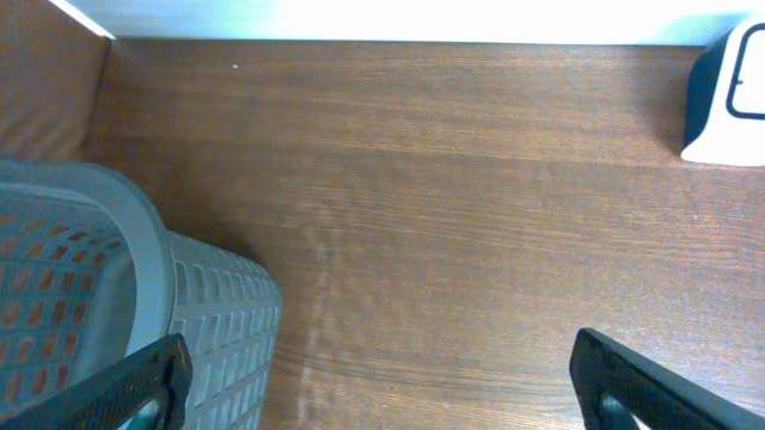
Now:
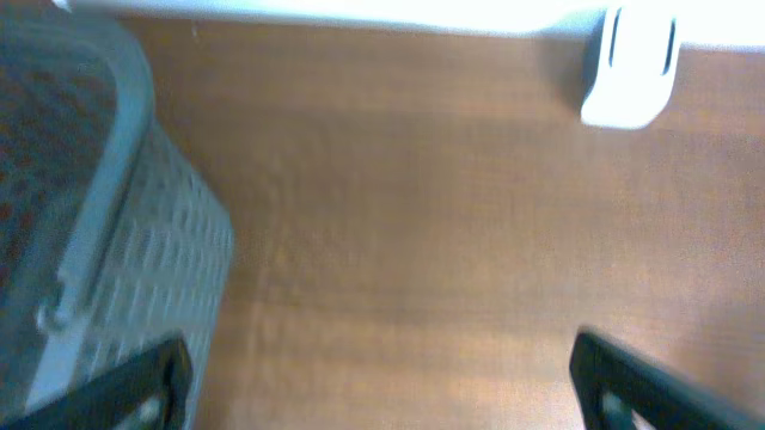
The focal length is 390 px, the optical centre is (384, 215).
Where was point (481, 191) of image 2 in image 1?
[550, 250]
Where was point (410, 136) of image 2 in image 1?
[469, 183]
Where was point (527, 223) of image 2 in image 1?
[605, 290]
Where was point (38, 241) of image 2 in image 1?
[101, 301]
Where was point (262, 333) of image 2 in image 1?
[313, 399]
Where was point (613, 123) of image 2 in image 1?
[724, 163]
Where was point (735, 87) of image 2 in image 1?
out of view
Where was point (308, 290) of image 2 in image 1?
[359, 357]
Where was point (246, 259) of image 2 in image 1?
[295, 320]
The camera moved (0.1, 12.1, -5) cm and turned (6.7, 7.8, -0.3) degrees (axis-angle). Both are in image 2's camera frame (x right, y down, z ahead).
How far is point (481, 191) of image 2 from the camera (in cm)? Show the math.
Match in image 1: (550, 250)
Lens distortion: small
Corrected for the turn = (550, 250) rotated by (-6.7, -7.8, 0.3) degrees = (492, 295)
Disparity in y = 295 - 191 = 104 px
Pixels from centre = 295 - 215 = 80 px
Depth = (focal length * move down - pixels from centre * move ahead) / disparity = (390 * 12.1 - 80 * (-5)) / 104 = (4719 - (-400)) / 104 = 5119 / 104 = 49.2 cm
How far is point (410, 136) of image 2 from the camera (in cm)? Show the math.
Match in image 1: (469, 183)
Lens distortion: small
Corrected for the turn = (469, 183) rotated by (-6.7, -7.8, 0.3) degrees = (414, 229)
Disparity in y = 229 - 136 = 93 px
Pixels from centre = 229 - 215 = 14 px
Depth = (focal length * move down - pixels from centre * move ahead) / disparity = (390 * 12.1 - 14 * (-5)) / 93 = (4719 - (-70)) / 93 = 4789 / 93 = 51.5 cm
